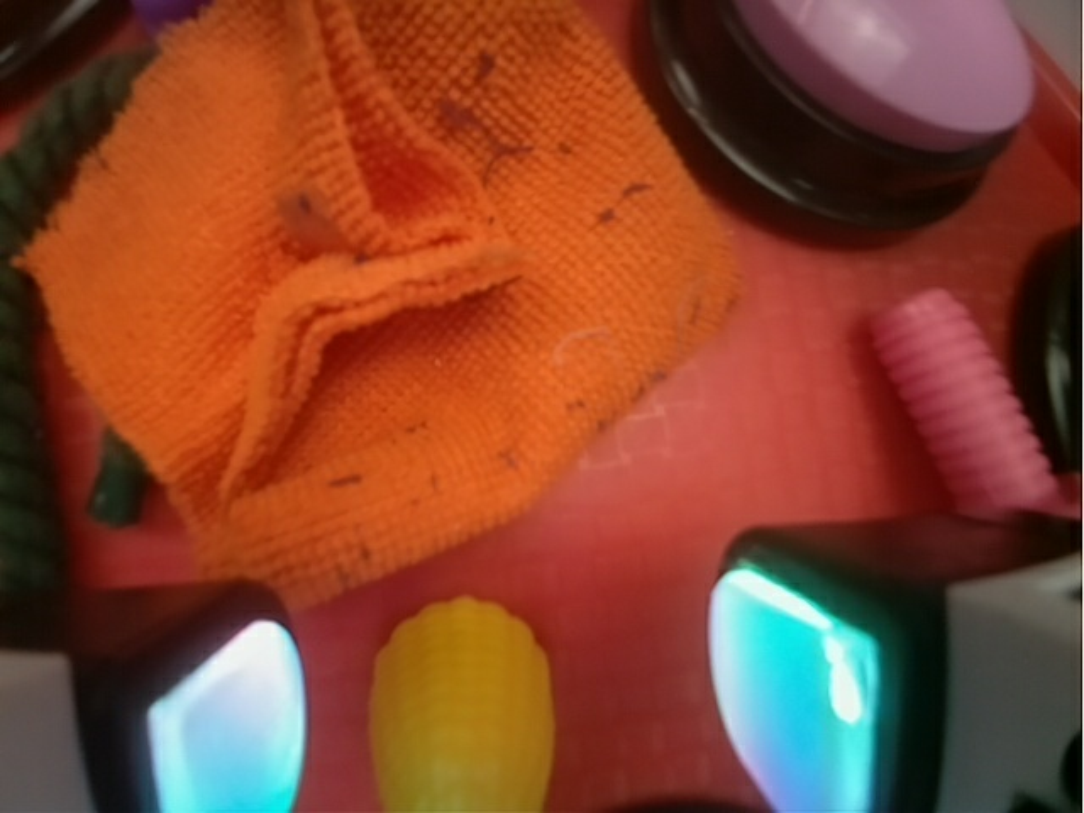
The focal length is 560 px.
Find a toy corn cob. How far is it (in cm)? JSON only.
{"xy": [461, 705], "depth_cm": 8.1}
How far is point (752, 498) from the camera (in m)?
0.112
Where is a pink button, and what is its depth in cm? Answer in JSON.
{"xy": [881, 68], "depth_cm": 8.6}
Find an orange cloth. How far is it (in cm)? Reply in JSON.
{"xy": [390, 288], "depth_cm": 7.0}
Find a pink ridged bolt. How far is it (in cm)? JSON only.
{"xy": [957, 397], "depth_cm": 9.8}
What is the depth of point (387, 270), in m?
0.072
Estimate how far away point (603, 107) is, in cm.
8.6
